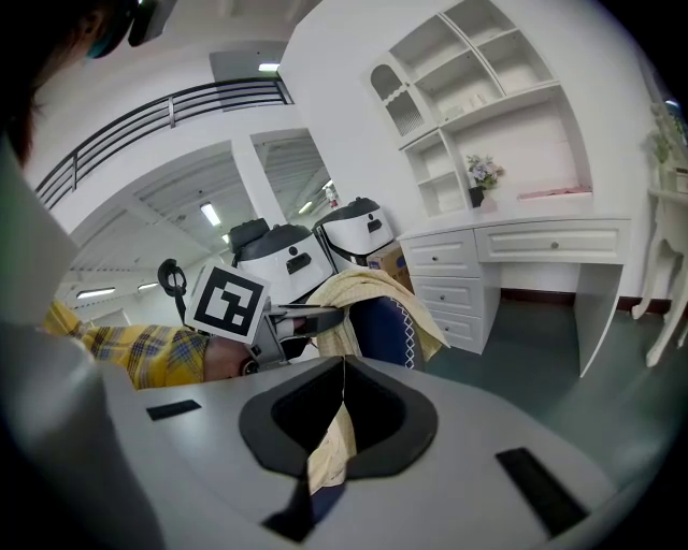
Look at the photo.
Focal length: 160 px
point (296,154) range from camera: 245.1 centimeters.
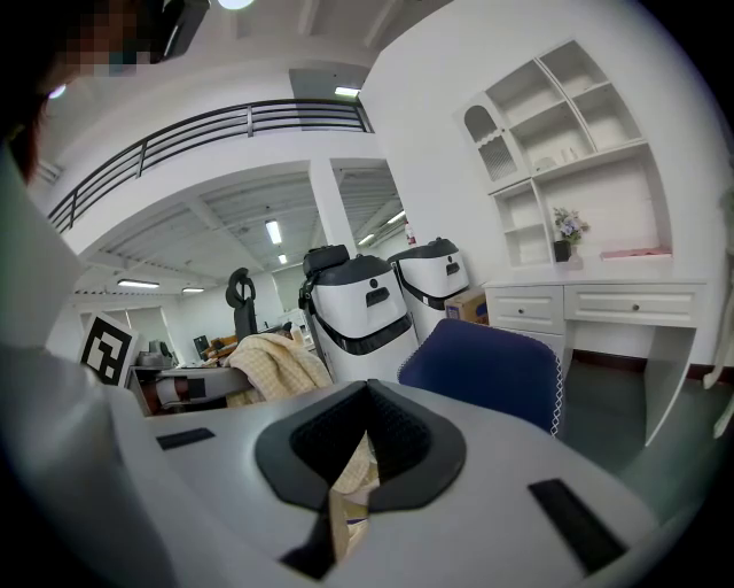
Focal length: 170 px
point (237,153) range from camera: 116.6 centimeters.
